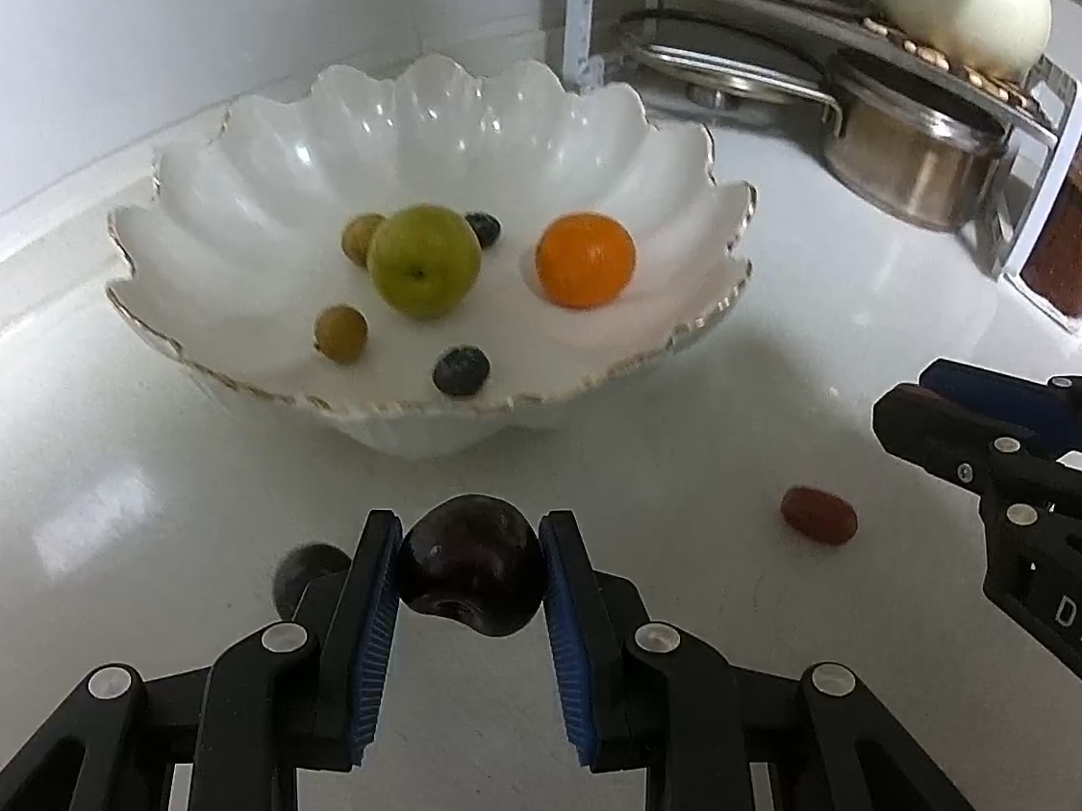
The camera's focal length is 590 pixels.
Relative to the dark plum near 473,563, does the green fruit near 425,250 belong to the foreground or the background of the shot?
the background
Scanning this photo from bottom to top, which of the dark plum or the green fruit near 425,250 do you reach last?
the green fruit
